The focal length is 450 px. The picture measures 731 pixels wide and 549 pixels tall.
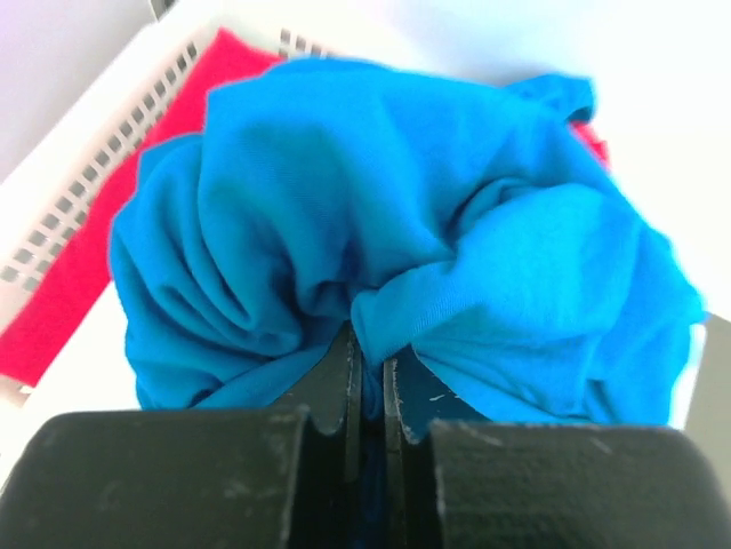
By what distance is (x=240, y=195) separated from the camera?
0.126 meters

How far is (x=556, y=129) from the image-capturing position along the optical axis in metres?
0.156

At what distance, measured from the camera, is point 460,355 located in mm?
129

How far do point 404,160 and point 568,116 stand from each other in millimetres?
147

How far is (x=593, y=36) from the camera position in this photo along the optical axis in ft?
0.695

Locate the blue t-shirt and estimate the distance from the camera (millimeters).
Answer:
(377, 206), 124 millimeters

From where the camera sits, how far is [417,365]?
0.102 meters

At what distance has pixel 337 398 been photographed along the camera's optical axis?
0.275ft

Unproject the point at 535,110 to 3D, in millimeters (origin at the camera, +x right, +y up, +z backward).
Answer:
(57, 57, -154)

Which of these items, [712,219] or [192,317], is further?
[712,219]

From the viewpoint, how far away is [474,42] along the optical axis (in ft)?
0.794

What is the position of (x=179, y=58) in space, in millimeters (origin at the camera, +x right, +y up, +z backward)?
(-106, 120, -245)

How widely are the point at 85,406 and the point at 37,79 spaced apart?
16.7 centimetres

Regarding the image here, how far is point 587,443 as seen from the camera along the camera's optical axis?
0.032m

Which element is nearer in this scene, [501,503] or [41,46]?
[501,503]

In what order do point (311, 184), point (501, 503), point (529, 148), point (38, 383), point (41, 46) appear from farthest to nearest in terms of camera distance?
point (41, 46) → point (38, 383) → point (529, 148) → point (311, 184) → point (501, 503)

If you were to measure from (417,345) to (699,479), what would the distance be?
0.092 metres

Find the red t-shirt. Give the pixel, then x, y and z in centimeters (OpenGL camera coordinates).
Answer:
[69, 286], at (-13.3, -0.5, -19.4)

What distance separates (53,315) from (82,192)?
0.239ft
